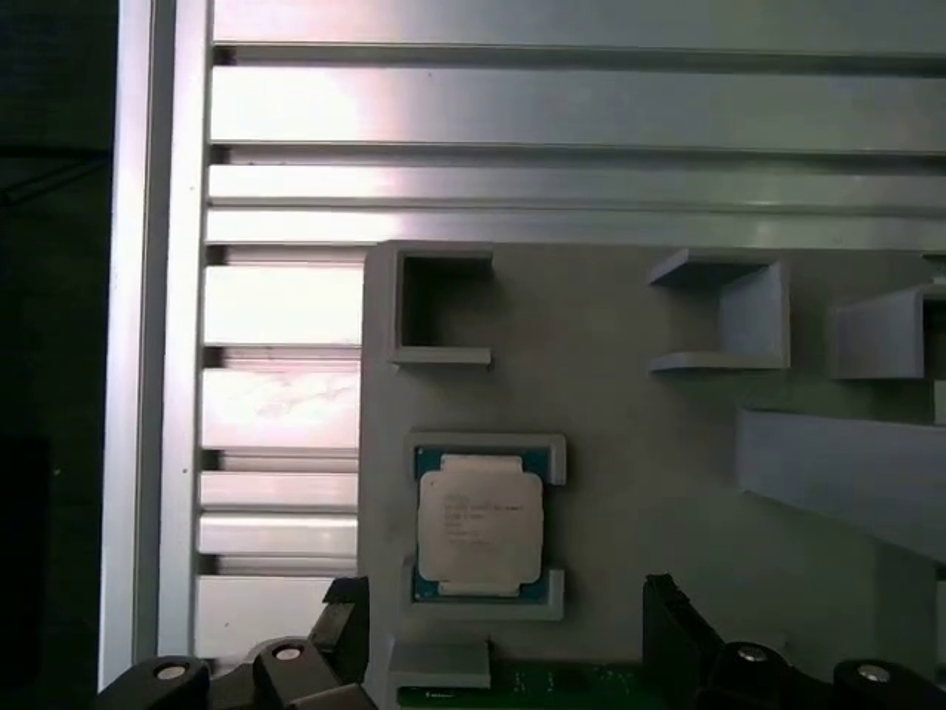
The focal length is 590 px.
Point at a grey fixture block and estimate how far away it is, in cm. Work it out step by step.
Pixel: (747, 281)
Edge pixels: (717, 250), (720, 368)
Size in pixels = √((720 - 717)² + (368 - 250)²) = 118 px
Physical size ≈ 3.7 cm
Distance from the camera = focal length × physical size / size in pixels = 590 × 3.7 / 118 = 18.5 cm
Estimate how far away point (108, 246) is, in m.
1.081
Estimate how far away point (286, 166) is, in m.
0.231
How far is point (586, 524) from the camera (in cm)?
21.8
